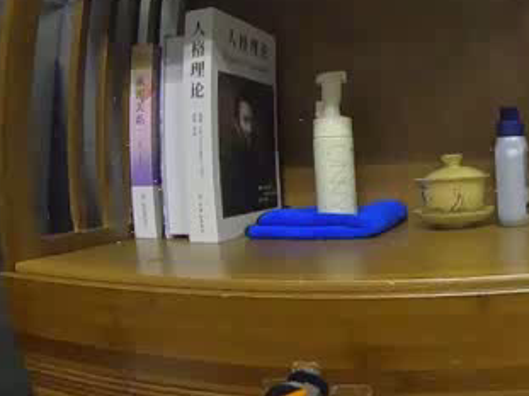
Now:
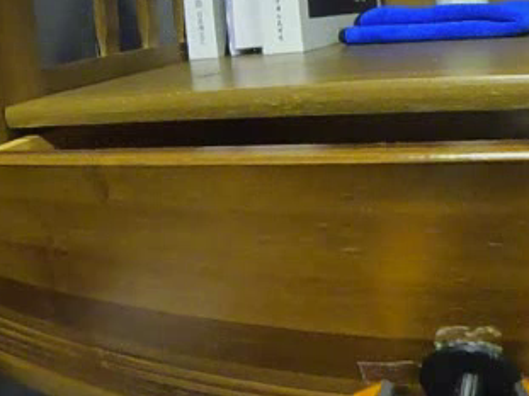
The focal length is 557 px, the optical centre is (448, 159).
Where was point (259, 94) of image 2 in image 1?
[187, 280]
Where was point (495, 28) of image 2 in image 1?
[355, 231]
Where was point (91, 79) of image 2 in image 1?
[68, 247]
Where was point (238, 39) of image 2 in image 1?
[172, 228]
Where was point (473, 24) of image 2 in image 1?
[339, 229]
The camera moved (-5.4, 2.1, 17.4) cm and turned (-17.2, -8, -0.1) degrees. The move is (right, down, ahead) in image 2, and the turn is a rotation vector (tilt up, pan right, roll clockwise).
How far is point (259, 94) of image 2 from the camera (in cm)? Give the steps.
Match in image 1: (187, 280)
Lens distortion: too large to triangulate
Estimated depth ~ 22.2 cm
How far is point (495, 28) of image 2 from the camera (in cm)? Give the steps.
Match in image 1: (355, 231)
Lens distortion: too large to triangulate
Estimated depth ~ 38.9 cm
